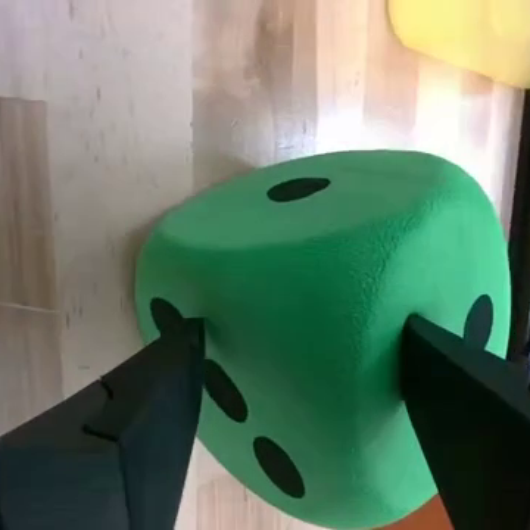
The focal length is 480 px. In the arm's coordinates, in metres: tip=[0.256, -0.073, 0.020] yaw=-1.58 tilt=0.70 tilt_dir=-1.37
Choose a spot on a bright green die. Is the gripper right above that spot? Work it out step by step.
Bright green die: pixel (333, 318)
Where the gripper would land: (311, 345)
Offset right in the picture ≈ -0.010 m (measured parallel to the ground, though from here the point appears right of the landing spot)
Offset up in the picture ≈ 0.013 m
Picture right, in the arm's axes = (cos(yaw), sin(yaw)) = (cos(-1.58), sin(-1.58)) = (-0.009, -1.000)
Picture up, in the arm's axes = (-sin(yaw), cos(yaw)) = (1.000, -0.009)
Move = offset right × picture right + offset up × picture up = -0.010 × (-0.009, -1.000) + 0.013 × (1.000, -0.009) = (0.013, 0.010) m
Goal = tip + move = (0.256, -0.073) + (0.013, 0.010) = (0.269, -0.063) m
Distance to move = √(0.013² + 0.010²) = 0.016 m
Lined up (within 0.02 m)? 0.016 < 0.02, so yes
